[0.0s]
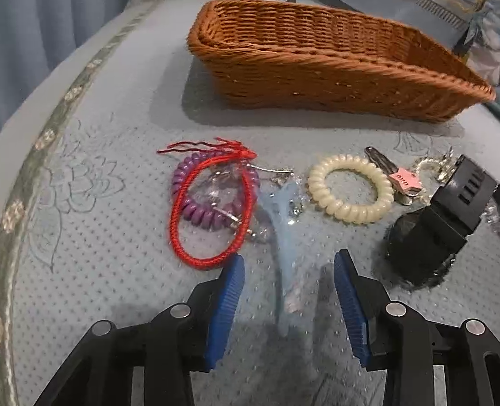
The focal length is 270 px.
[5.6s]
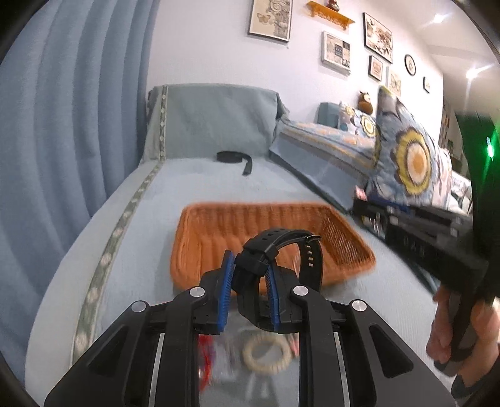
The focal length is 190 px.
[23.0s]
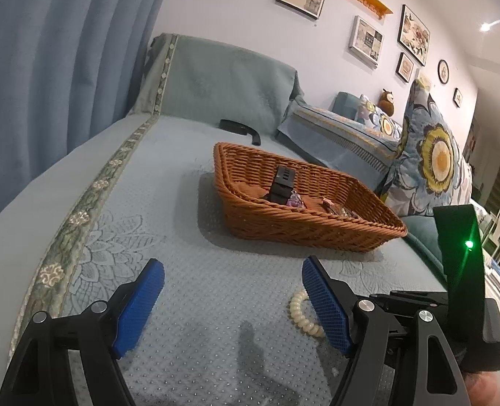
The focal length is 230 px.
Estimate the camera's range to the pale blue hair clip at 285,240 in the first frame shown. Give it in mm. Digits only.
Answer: 140
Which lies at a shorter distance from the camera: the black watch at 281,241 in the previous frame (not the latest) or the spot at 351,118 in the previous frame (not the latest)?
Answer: black watch at 281,241 in the previous frame (not the latest)
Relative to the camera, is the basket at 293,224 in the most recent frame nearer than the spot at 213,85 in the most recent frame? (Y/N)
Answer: Y
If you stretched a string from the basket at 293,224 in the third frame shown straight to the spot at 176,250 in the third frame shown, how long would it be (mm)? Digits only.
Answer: 122
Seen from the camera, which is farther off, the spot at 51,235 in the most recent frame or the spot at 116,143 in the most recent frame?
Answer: spot at 116,143 in the most recent frame
